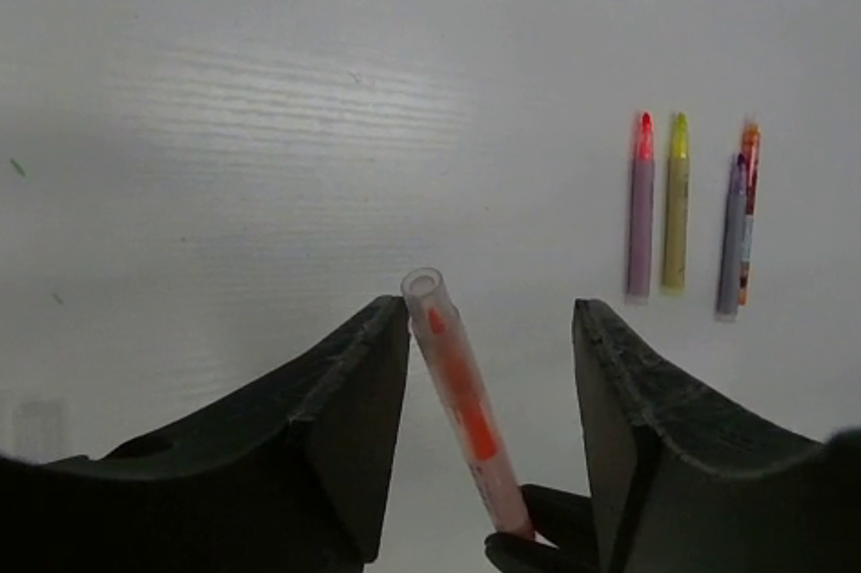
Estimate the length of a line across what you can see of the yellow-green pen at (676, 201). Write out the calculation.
Physical size: about 10.2 cm
Opposite edges: (673, 289), (680, 113)
Size in pixels = sqrt((680 - 673)^2 + (289 - 113)^2) = 176 px
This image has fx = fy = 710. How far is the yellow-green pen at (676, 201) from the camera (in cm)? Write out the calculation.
Distance = focal length * physical size / size in pixels = 710 * 10.2 / 176 = 41.1 cm
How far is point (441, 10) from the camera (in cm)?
30.8
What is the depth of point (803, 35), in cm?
48.0
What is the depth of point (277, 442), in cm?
7.6
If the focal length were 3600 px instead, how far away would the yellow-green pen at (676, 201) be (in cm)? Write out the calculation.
Distance = focal length * physical size / size in pixels = 3600 * 10.2 / 176 = 208.6 cm
